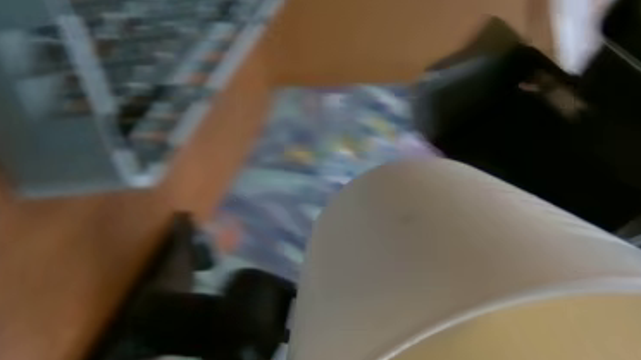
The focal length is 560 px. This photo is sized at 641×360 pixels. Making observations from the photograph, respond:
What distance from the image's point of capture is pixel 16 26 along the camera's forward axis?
1.065 ft

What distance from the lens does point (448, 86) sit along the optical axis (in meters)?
0.228

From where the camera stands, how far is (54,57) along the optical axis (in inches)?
13.33

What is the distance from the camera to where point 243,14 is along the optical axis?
2.211 ft

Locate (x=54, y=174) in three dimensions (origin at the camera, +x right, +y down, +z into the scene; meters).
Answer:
(-0.191, -0.004, 0.389)

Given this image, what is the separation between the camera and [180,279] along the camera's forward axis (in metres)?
0.619

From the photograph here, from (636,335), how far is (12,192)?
0.410 meters

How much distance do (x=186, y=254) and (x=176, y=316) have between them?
14.7 cm

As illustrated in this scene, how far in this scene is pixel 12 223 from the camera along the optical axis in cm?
40.2

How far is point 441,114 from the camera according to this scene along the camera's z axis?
238mm

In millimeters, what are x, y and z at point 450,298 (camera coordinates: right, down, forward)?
(17, 15, 74)

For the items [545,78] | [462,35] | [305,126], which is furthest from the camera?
[305,126]

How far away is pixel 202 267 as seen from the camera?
2.193 ft

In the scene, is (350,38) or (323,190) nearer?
(350,38)

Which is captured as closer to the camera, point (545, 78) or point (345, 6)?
point (545, 78)

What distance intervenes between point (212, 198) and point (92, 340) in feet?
0.964

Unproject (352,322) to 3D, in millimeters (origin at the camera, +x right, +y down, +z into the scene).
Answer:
(5, 21, 82)

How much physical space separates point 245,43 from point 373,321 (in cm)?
57.5

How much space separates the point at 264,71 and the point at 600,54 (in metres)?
0.746

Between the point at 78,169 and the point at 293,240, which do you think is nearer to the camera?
the point at 78,169

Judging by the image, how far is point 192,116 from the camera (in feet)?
1.600

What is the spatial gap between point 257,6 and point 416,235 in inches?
25.48

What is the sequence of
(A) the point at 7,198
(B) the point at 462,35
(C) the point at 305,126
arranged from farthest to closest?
1. (C) the point at 305,126
2. (B) the point at 462,35
3. (A) the point at 7,198
